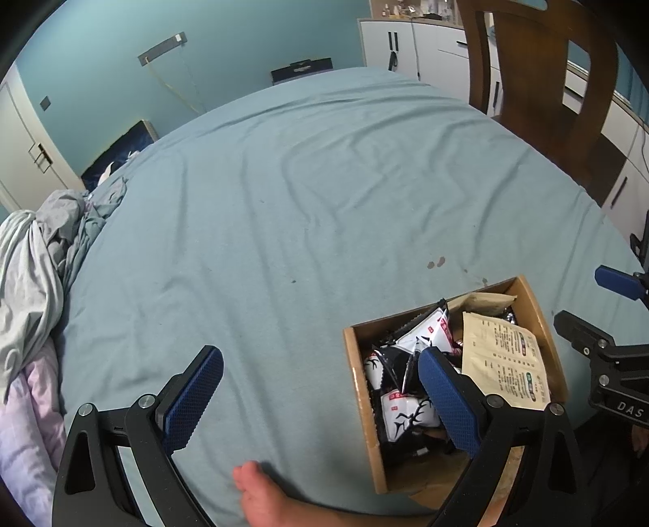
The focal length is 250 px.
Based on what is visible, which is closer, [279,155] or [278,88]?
[279,155]

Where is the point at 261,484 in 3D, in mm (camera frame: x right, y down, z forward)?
(-52, 178, 156)

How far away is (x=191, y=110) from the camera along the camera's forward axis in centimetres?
129.7

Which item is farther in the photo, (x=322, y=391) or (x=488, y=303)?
(x=322, y=391)

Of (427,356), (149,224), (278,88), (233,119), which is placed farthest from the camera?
(278,88)

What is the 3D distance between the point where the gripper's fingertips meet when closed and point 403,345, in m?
0.078

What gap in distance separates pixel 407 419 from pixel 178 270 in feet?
1.141

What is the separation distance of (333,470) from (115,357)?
1.112 feet

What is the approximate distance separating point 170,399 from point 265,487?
0.165 m

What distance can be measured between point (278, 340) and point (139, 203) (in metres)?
0.515

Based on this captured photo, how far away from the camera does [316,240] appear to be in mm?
319

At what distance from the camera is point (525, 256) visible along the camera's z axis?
255mm

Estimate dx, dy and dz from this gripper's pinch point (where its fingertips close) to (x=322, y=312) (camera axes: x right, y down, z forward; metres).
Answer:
(0.001, 0.003, 0.139)

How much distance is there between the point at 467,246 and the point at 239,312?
294 millimetres

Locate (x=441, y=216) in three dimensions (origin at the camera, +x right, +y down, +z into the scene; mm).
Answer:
(164, -82, 308)

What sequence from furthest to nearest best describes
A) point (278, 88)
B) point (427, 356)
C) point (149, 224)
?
point (278, 88) → point (149, 224) → point (427, 356)

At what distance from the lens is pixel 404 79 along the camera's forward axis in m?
0.625

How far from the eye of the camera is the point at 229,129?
0.569m

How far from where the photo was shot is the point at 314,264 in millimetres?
302

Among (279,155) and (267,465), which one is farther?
(279,155)

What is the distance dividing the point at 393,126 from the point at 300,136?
0.650ft

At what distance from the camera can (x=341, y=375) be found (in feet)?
0.764

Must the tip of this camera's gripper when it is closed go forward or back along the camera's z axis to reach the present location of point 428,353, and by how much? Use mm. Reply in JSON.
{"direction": "back", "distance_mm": 31}

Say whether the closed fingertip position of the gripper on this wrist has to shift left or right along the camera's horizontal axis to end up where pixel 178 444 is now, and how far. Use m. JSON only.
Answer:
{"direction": "left", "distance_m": 0.048}

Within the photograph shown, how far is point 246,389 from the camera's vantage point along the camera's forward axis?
0.235 meters

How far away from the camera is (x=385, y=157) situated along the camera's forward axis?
389mm

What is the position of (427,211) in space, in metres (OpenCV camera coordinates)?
(0.146, -0.091, 0.316)
